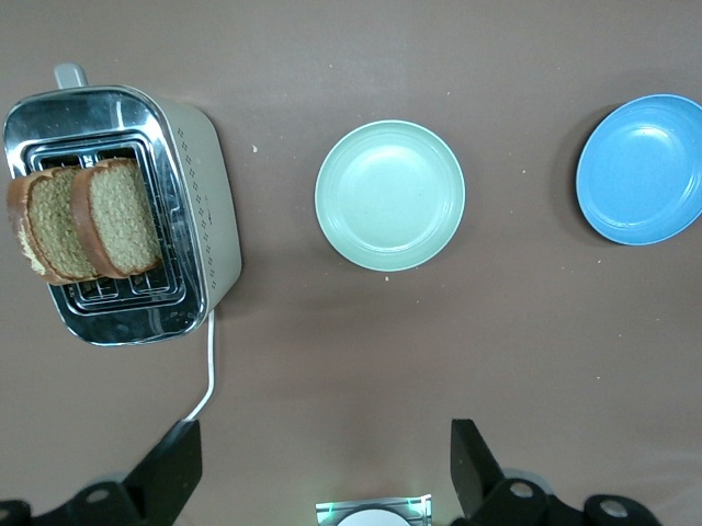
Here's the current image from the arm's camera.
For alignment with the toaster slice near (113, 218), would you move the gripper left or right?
That's left.
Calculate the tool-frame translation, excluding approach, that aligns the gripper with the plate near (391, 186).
Move 2.3 in right and 5.3 in up.
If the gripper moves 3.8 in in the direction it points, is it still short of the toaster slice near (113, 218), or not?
yep
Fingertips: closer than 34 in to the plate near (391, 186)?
yep
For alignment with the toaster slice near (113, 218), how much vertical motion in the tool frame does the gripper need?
Go 3.4 in up.
